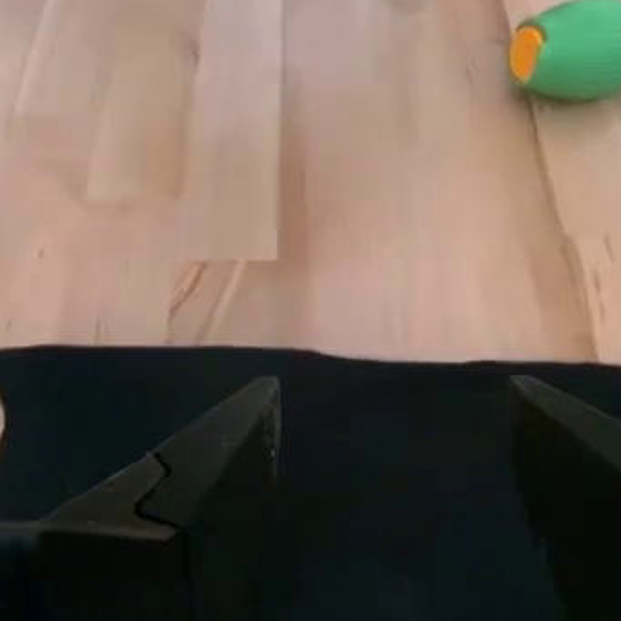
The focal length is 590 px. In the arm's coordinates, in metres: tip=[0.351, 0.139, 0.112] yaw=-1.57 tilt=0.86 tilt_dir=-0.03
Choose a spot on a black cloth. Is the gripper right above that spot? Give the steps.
Black cloth: pixel (368, 443)
Spot straight below the gripper: (364, 504)
Gap right in the image ≈ 0.002 m
Gap up in the image ≈ 0.022 m
Image right, in the arm's axes = (cos(yaw), sin(yaw)) = (cos(-1.57), sin(-1.57)) = (0.001, -1.000)
Image up, in the arm's axes = (-sin(yaw), cos(yaw)) = (1.000, 0.001)
Move = gap right × image right + gap up × image up = 0.002 × (0.001, -1.000) + 0.022 × (1.000, 0.001) = (0.022, -0.002) m
Goal = tip + move = (0.351, 0.139) + (0.022, -0.002) = (0.373, 0.137) m
Distance to move = √(0.022² + (-0.002)²) = 0.022 m
Lined up (within 0.02 m)? 0.022 ≥ 0.02, so no
